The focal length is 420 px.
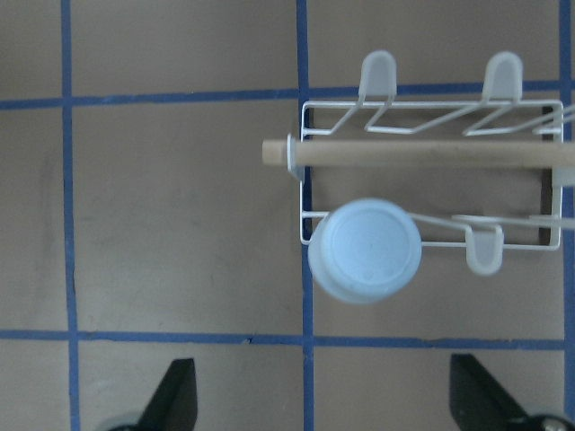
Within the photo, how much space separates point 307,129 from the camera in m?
0.39

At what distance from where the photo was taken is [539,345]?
1.263 feet

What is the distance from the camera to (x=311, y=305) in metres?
0.40

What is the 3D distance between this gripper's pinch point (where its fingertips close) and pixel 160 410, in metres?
0.07

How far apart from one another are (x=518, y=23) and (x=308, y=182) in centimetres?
24.0

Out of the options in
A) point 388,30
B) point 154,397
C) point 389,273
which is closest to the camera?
point 154,397

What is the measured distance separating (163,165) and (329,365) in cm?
25.4

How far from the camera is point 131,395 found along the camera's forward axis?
0.42 metres

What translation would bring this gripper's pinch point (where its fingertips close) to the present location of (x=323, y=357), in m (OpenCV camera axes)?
(0.022, 0.080, 0.244)

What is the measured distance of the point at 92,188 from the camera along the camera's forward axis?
42.1cm

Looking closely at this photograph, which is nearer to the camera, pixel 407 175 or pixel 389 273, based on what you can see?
pixel 389 273

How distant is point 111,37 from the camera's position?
41.4 centimetres

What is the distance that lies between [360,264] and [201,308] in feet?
0.75

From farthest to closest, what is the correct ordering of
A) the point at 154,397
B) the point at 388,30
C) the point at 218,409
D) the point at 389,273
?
the point at 218,409, the point at 388,30, the point at 389,273, the point at 154,397

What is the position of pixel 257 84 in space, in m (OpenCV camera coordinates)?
(-0.031, -0.126, 0.403)

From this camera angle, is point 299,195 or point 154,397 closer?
point 154,397

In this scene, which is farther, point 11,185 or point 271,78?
point 11,185

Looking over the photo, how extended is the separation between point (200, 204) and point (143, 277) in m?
0.09

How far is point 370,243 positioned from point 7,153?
396 mm

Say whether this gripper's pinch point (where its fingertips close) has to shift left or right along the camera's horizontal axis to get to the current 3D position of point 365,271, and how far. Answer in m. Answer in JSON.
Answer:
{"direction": "right", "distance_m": 0.031}

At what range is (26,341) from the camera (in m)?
0.43

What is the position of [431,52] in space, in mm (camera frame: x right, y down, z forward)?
(132, -151, 387)

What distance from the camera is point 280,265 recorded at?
40.6 centimetres

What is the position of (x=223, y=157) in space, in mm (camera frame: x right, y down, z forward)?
(-65, -57, 408)

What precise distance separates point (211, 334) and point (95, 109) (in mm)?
253

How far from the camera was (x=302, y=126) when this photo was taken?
0.39 m

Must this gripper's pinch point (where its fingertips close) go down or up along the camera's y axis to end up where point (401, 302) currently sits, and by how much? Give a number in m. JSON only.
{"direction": "down", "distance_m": 0.024}
